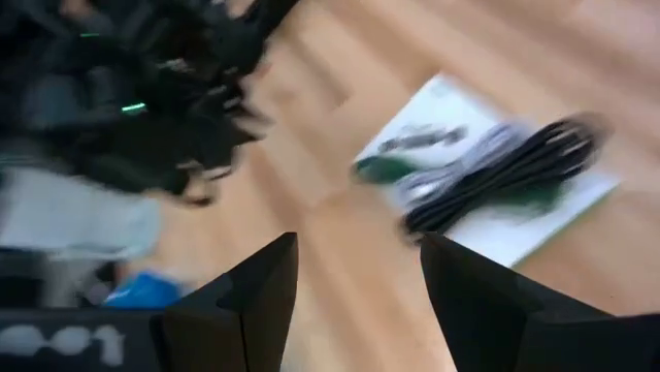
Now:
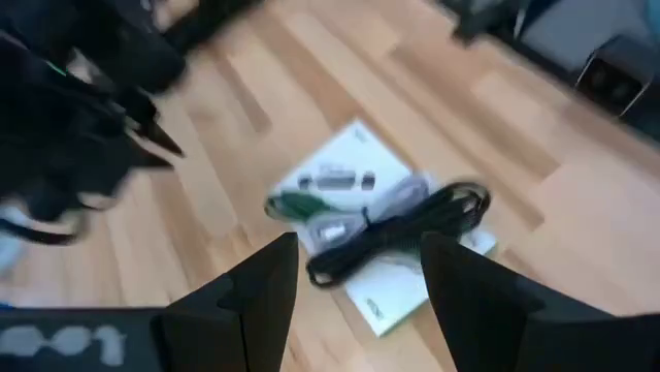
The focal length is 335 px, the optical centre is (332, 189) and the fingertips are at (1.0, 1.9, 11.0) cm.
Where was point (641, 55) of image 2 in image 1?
out of view
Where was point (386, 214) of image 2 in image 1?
[476, 166]
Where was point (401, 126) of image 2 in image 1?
[487, 73]
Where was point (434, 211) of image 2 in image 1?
[526, 159]
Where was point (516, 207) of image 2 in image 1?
[638, 140]
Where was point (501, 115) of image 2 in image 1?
[606, 40]
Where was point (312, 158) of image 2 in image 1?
[392, 121]
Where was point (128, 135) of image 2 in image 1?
[227, 118]
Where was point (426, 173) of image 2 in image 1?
[522, 116]
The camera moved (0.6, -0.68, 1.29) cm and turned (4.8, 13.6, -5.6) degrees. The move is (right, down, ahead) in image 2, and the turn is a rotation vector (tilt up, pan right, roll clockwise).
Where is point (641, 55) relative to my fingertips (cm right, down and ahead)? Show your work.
Same point in image 1: out of view, so can't triangulate
Estimated depth ≈ 23.2 cm
Right of the camera ≈ 21.7 cm
Down from the camera ≈ -9.4 cm
Offset = (right, down, depth) - fingertips = (21.7, -9.4, 23.2) - (1.0, 1.9, 11.0) = (20.7, -11.3, 12.2) cm
Between the fingers? no
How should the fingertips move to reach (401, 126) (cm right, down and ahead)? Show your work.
Same point in image 1: (487, 73)
Lens distortion: small
Corrected for the turn = (487, 73) rotated by (-4.8, -13.6, 5.6) degrees = (404, 122)
Shift in y = 122 - 126 = -4 px, too small to triangulate
Estimated depth ≈ 33.5 cm
Right of the camera = (x - centre x) · depth / focal length = (401 - 332) · 33.5 / 335 = 6.9 cm
Down from the camera = (y - centre y) · depth / focal length = (126 - 189) · 33.5 / 335 = -6.3 cm
Offset = (right, down, depth) - fingertips = (6.9, -6.3, 33.5) - (1.0, 1.9, 11.0) = (5.9, -8.2, 22.5) cm
Between the fingers? no
